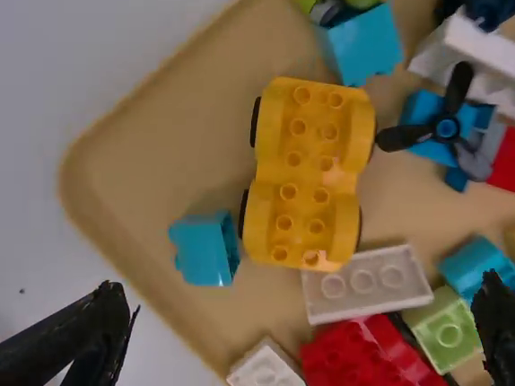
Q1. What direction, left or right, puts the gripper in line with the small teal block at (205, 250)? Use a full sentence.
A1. The side of the gripper that the small teal block at (205, 250) is on is the left.

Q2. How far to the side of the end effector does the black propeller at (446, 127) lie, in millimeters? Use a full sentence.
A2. With respect to the gripper tips, the lateral displacement of the black propeller at (446, 127) is 76 millimeters to the right.

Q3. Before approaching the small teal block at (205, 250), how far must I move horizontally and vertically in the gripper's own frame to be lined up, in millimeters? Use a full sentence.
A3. The gripper should go 46 millimeters to the left and 40 millimeters down.

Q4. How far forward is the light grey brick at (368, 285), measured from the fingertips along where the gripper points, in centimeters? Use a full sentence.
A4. The gripper's remaining advance to be level with the light grey brick at (368, 285) is 7.5 centimeters.

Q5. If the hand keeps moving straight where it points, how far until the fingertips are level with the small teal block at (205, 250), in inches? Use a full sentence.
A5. The axial distance from the jaws to the small teal block at (205, 250) is 2.9 inches.

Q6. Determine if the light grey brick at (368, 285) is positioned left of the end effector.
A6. no

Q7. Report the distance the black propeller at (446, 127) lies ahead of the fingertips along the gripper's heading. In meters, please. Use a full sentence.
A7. In the gripper's forward direction, the gap from the tips to the black propeller at (446, 127) measures 0.099 meters.

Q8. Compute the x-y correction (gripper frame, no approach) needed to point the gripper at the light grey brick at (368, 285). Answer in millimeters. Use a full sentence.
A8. Move the gripper 40 millimeters to the right and 65 millimeters down.

